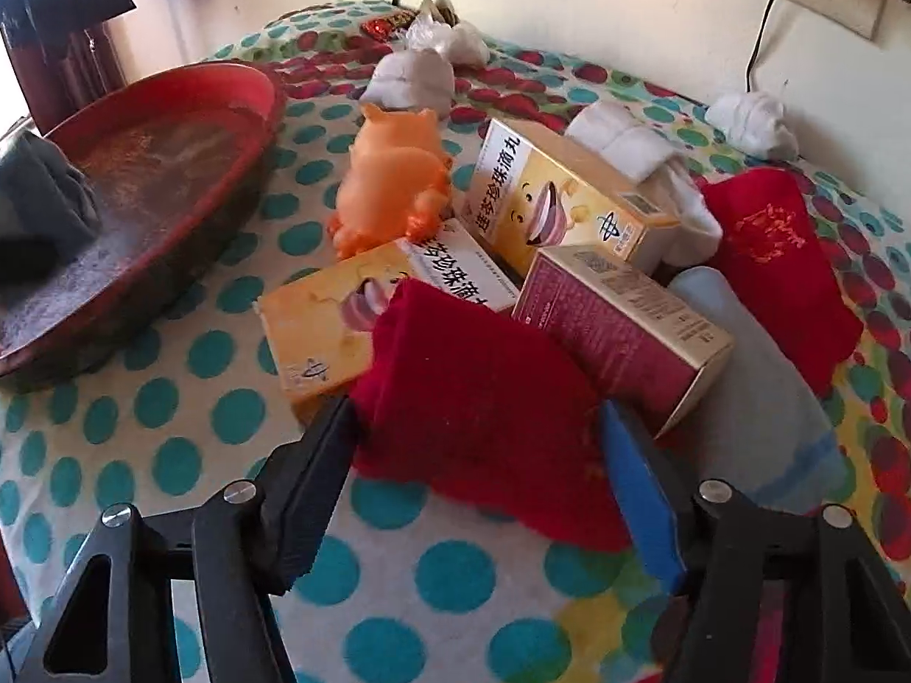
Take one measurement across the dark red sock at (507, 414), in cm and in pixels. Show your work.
Real size ≈ 5.2 cm
Endpoints: (477, 506), (537, 329)
Size in pixels = sqrt((537 - 477)^2 + (506 - 329)^2) = 187 px
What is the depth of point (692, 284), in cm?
14.5
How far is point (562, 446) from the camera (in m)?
0.109
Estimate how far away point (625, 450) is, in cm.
9.4
